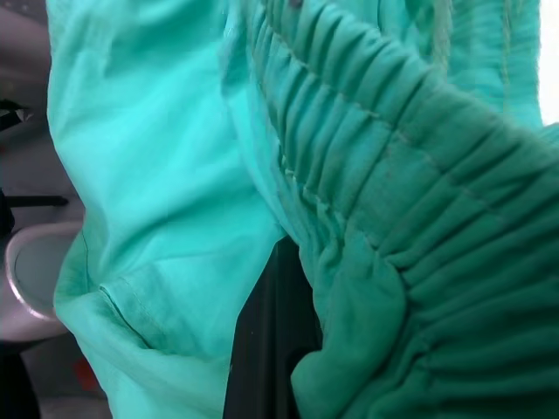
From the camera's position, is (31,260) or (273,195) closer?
(273,195)

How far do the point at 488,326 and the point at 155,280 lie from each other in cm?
8.4

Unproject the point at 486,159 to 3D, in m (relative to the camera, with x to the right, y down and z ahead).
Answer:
(0.041, -0.010, 0.067)

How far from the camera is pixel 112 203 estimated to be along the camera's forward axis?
0.371 ft

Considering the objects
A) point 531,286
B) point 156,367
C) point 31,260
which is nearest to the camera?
point 531,286

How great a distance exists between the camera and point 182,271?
0.10 m

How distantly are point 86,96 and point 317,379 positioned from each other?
0.12 m

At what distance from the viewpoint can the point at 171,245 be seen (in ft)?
0.35

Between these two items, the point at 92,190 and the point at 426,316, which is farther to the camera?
the point at 92,190

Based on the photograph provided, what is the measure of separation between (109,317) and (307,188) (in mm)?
76

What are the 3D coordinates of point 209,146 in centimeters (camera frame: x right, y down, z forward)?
(-2.0, -1.9, 10.6)

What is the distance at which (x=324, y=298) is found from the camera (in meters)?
0.07

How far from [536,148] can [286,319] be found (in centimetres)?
5.6

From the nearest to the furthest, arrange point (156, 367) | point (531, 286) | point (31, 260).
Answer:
point (531, 286) → point (156, 367) → point (31, 260)

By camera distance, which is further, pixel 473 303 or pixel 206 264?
pixel 206 264

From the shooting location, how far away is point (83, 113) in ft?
0.41

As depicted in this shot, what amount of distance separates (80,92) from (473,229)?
13.2 cm

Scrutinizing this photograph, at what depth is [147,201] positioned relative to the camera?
4.27 inches

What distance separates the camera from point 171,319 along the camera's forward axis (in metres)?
0.10

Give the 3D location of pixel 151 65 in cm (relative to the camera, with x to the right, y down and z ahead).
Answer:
(-4.2, -4.9, 11.7)

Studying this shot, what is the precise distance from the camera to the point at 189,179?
0.345 feet

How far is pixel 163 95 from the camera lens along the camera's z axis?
0.374ft

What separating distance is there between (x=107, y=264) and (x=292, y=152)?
7.9 cm
